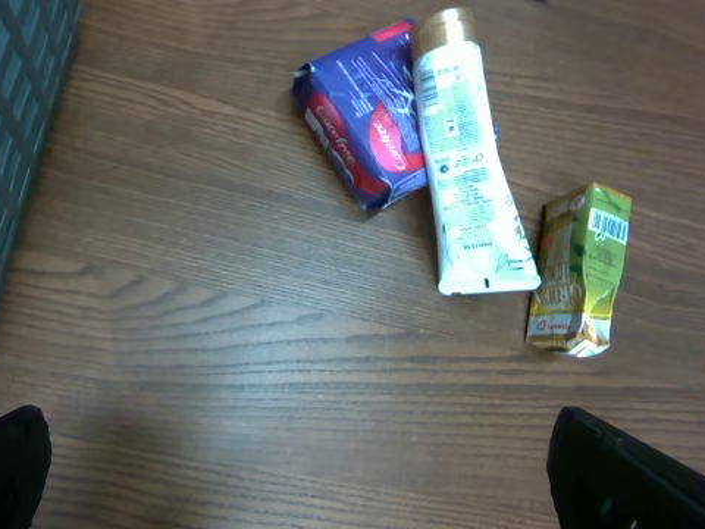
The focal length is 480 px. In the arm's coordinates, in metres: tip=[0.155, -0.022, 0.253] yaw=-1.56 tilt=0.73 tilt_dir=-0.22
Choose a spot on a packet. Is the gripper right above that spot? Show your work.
Packet: pixel (585, 240)
Spot straight below the gripper: (216, 400)
Offset right in the image ≈ 0.277 m
Offset up in the image ≈ 0.123 m
Image right, in the arm's axes = (cos(yaw), sin(yaw)) = (cos(-1.56), sin(-1.56)) = (0.011, -1.000)
Image up, in the arm's axes = (-sin(yaw), cos(yaw)) = (1.000, 0.011)
Move = offset right × image right + offset up × image up = 0.277 × (0.011, -1.000) + 0.123 × (1.000, 0.011) = (0.126, -0.276) m
Goal = tip + move = (0.155, -0.022) + (0.126, -0.276) = (0.281, -0.298) m
Length of the move = √(0.126² + (-0.276)²) = 0.303 m
Lined up (within 0.02 m)? 0.303 ≥ 0.02, so no
